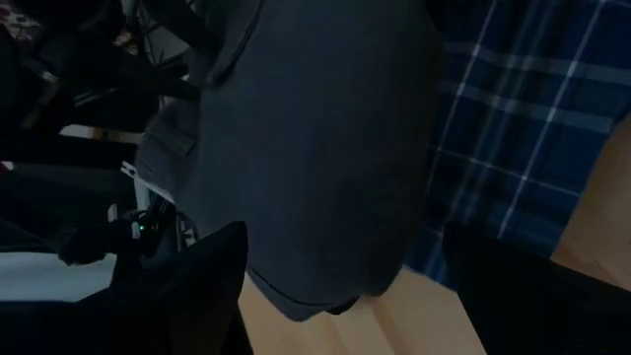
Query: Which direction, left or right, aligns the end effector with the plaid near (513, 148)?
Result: Right
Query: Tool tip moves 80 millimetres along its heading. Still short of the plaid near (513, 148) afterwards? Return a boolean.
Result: False
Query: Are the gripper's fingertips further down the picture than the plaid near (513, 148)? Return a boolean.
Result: True
